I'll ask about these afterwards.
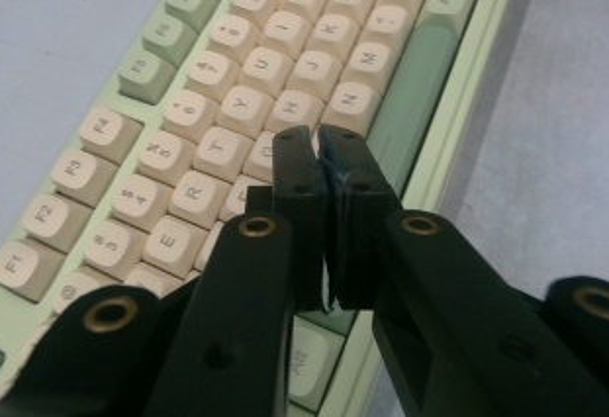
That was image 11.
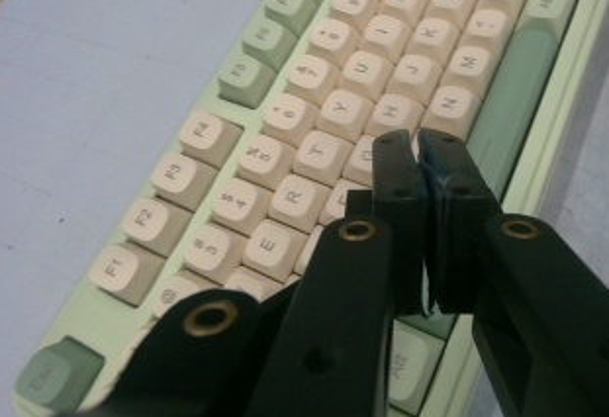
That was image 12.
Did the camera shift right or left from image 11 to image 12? left
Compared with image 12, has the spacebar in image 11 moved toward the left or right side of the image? left
